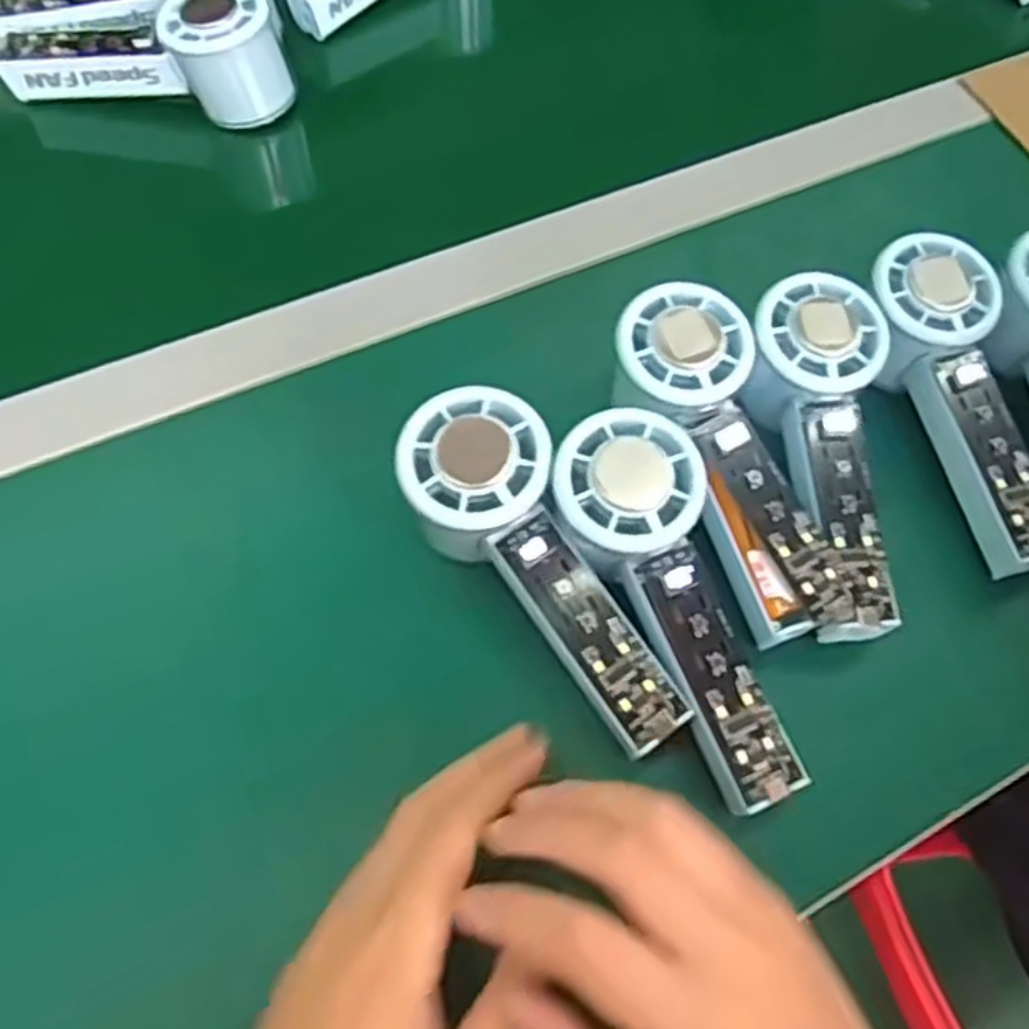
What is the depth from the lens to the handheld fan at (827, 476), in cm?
38.8
